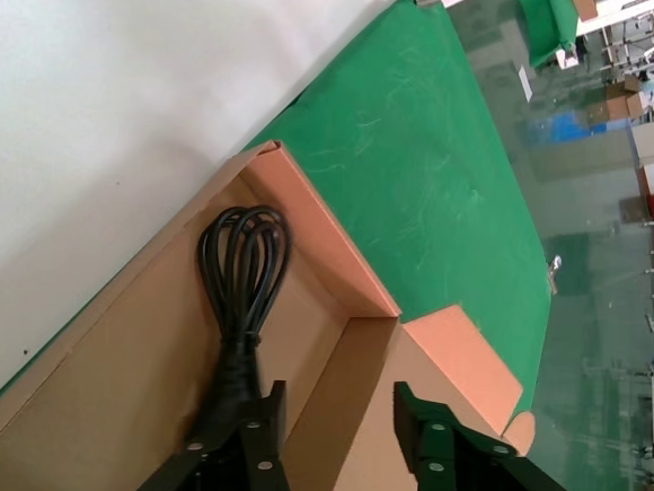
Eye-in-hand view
Need the farther of point (x=466, y=234) and point (x=581, y=198) from the camera.
=> point (x=581, y=198)
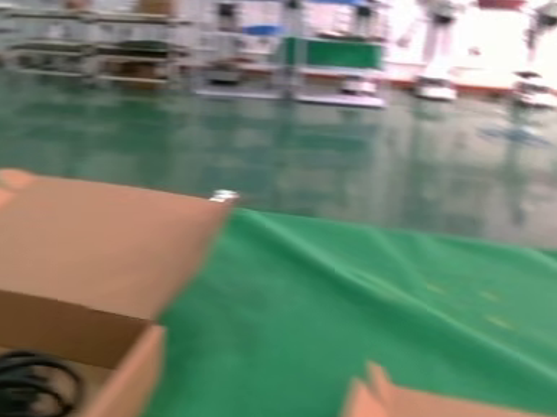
Need the farther of point (x=51, y=250) and point (x=59, y=69) from the camera.
=> point (x=59, y=69)
